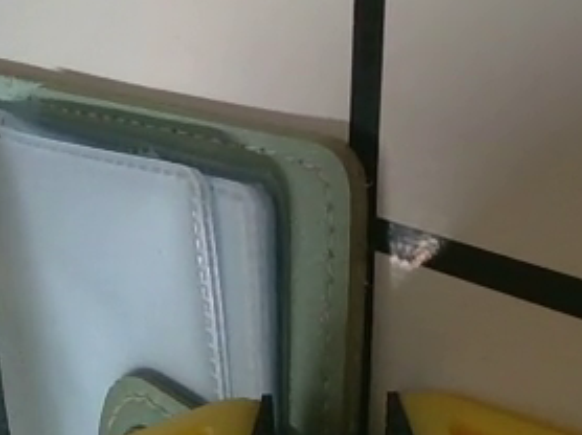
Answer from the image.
For this photo, is the surface at (x=141, y=279) or the surface at (x=534, y=26) closer to the camera?
the surface at (x=534, y=26)
distance from the surface at (x=208, y=15) to the surface at (x=503, y=109)? I need it in millimetres. Roughly is fine. Don't use digits.
forty millimetres
For this image, determine the depth of the surface at (x=560, y=126). I need it in millimetres. Roughly is fine. Don't use digits.
seventy-three millimetres
